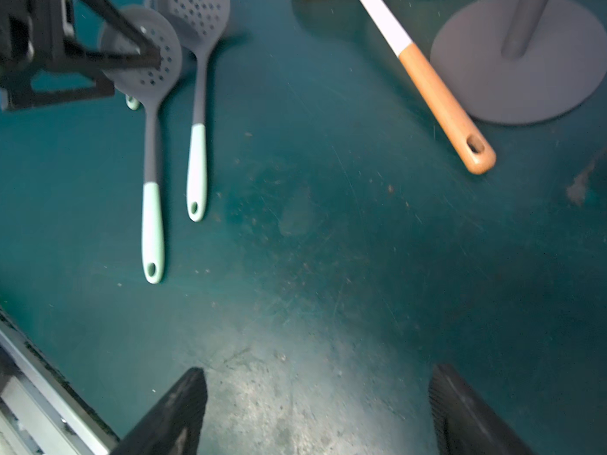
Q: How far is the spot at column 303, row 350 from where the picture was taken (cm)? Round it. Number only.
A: 24
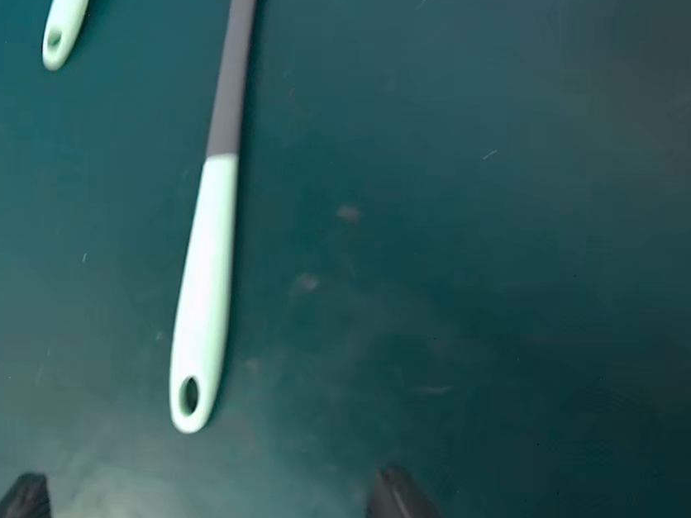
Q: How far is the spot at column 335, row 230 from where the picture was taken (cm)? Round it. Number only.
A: 24
